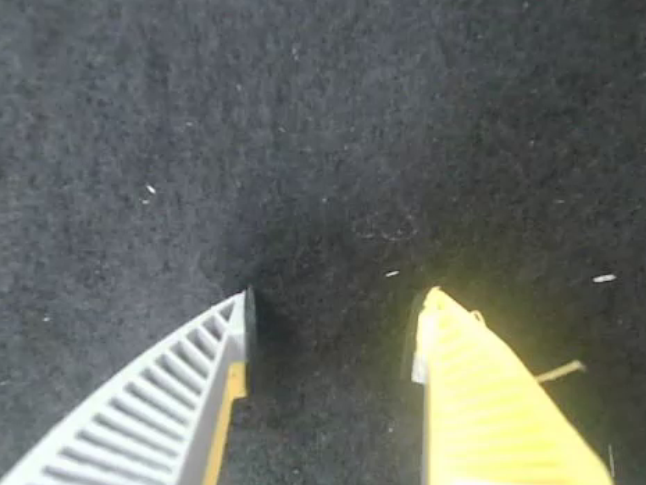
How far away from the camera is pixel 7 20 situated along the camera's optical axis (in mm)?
103

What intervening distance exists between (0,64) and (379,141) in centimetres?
6.5

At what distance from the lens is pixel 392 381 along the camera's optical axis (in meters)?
0.122

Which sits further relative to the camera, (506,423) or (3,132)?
(3,132)

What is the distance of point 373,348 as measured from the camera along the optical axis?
12.0 cm

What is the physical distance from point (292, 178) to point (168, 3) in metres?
0.036

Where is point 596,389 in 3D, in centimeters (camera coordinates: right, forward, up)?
(5.3, 12.4, -2.8)

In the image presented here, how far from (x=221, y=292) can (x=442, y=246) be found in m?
0.041

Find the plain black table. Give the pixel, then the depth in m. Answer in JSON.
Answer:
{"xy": [167, 67], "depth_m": 0.106}

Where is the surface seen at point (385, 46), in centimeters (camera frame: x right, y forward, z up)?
(1.1, 10.6, 3.3)

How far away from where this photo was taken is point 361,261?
0.116 metres

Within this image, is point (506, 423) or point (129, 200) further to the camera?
point (129, 200)

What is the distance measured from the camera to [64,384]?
12.0 centimetres

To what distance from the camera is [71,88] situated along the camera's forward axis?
10.6 centimetres

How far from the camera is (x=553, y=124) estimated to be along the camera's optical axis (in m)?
0.110

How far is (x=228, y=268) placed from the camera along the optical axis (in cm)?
11.5
